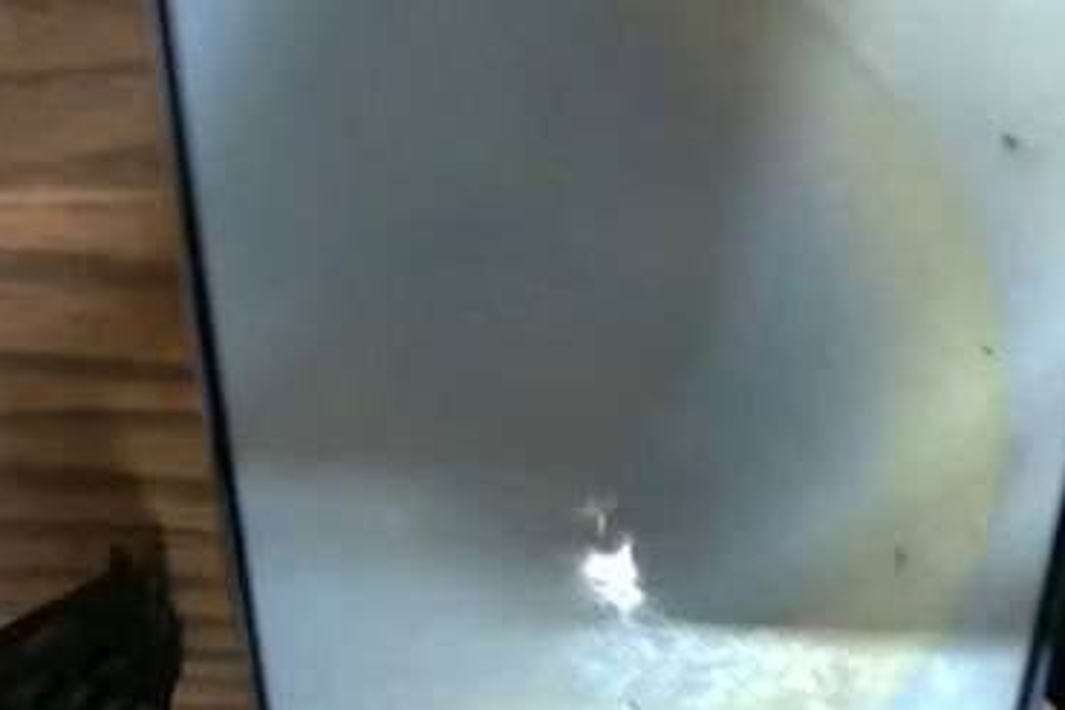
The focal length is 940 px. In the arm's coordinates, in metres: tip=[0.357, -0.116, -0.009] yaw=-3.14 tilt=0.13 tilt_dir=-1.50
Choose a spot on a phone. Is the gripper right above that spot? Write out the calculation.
Phone: at (671, 56)
Spot straight below the gripper: (611, 622)
Offset right in the picture ≈ 0.004 m
Offset up in the picture ≈ 0.057 m
Picture right, in the arm's axes = (cos(yaw), sin(yaw)) = (cos(-3.14), sin(-3.14)) = (-1.000, -0.002)
Picture up, in the arm's axes = (-sin(yaw), cos(yaw)) = (0.002, -1.000)
Move = offset right * picture right + offset up * picture up = 0.004 * (-1.000, -0.002) + 0.057 * (0.002, -1.000) = (-0.004, -0.057) m
Goal = tip + move = (0.357, -0.116) + (-0.004, -0.057) = (0.353, -0.173) m
Distance to move = sqrt((-0.004)^2 + (-0.057)^2) = 0.057 m
Lined up (within 0.02 m)? 0.057 >= 0.02, so no
